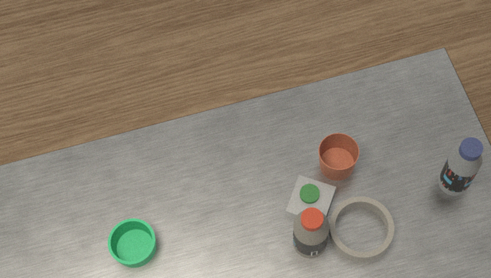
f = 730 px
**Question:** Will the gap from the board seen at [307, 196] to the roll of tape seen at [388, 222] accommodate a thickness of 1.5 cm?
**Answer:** Nope

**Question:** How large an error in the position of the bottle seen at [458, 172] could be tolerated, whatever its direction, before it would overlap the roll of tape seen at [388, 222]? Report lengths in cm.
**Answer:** 9.4 cm

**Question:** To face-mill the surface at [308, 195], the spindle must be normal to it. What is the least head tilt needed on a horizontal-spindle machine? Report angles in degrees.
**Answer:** 90 deg

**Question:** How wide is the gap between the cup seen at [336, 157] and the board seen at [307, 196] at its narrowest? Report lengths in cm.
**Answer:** 1.4 cm

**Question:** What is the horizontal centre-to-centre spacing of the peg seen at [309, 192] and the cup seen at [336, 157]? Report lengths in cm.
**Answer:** 7.0 cm

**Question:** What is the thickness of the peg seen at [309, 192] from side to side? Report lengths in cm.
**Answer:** 2.9 cm

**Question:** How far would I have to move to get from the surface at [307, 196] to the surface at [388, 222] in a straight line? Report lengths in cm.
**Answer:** 12.2 cm

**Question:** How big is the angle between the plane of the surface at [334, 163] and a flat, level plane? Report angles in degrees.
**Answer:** 0 deg

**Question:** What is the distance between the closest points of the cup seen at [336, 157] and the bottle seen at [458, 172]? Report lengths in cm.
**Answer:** 12.3 cm

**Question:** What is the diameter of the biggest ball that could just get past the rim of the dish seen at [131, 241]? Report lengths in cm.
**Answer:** 6.0 cm

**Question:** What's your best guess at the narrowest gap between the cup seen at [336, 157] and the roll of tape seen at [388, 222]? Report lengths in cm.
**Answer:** 3.7 cm

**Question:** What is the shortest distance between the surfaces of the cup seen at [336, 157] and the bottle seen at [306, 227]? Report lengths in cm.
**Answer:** 7.5 cm

